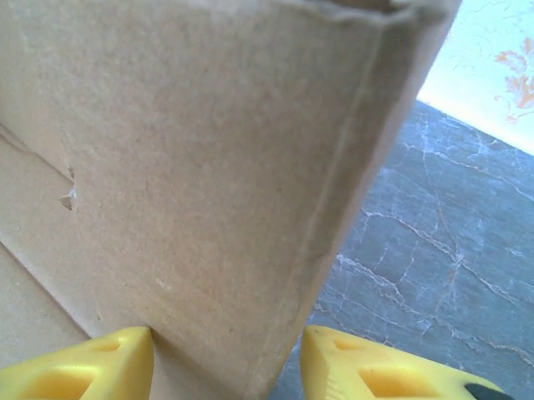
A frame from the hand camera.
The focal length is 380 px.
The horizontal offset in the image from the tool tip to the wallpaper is 18 cm to the right.
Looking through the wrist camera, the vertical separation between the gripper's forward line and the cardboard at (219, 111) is 6 cm up.
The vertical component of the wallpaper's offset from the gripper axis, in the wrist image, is 3 cm up.
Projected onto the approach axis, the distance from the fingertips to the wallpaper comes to 21 cm.
